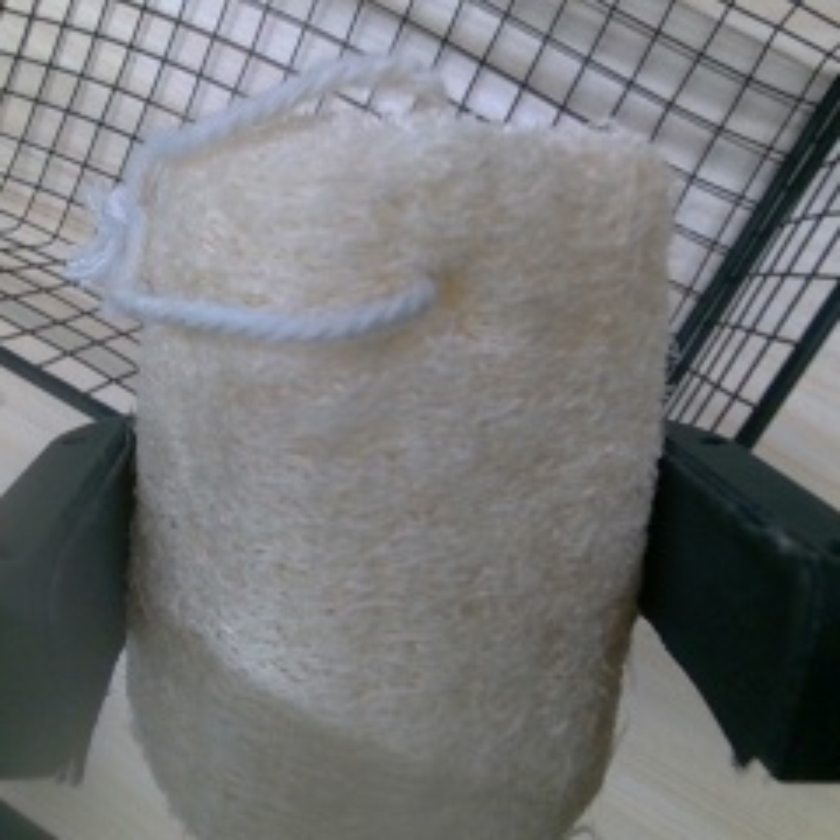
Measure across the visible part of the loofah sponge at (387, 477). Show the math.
Actual size ≈ 5.4 cm
Edge pixels: (139, 470), (653, 485)
Apparent size = √((653 - 139)² + (485 - 470)²) = 514 px
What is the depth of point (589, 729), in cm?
8.2
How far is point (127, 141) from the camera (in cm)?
24.2
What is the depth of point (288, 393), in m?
0.068
